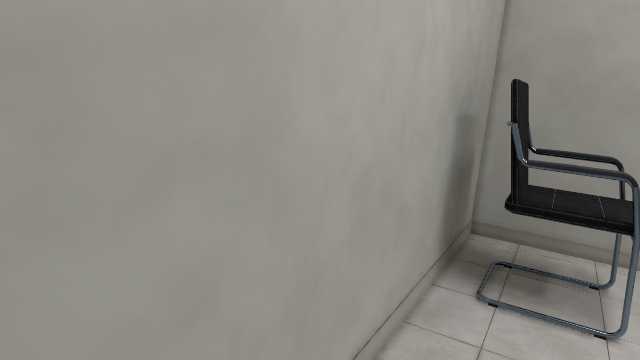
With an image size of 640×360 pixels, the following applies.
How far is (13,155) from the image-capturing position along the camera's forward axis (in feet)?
1.27

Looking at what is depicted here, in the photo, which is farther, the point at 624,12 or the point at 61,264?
the point at 624,12

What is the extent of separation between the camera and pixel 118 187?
0.49 meters

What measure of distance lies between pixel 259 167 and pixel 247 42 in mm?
200

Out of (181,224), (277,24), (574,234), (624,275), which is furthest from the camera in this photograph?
(574,234)

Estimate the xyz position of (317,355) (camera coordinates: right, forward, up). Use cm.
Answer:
(-0.6, 104.1, -43.0)

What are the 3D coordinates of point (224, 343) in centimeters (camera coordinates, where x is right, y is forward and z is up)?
(-16.0, 70.9, -27.3)

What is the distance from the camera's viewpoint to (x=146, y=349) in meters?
0.56

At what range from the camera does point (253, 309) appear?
766 mm

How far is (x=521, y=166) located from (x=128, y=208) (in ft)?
5.58

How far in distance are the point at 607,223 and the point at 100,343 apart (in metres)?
1.72

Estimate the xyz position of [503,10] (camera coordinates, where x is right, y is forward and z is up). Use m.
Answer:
(1.067, 2.468, 0.986)

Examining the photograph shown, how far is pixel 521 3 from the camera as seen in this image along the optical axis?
243.2 cm

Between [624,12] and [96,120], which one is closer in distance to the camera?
[96,120]

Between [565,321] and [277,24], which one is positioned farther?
[565,321]

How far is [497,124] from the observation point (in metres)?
2.60

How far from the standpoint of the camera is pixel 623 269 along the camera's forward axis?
2347 millimetres

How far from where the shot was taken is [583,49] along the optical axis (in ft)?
7.60

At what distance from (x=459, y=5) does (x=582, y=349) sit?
135.7cm

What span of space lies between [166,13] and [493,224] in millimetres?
2588

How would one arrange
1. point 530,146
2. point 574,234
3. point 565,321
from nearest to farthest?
1. point 565,321
2. point 530,146
3. point 574,234

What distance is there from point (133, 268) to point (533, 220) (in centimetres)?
256.1

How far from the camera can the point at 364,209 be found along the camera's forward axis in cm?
114.3
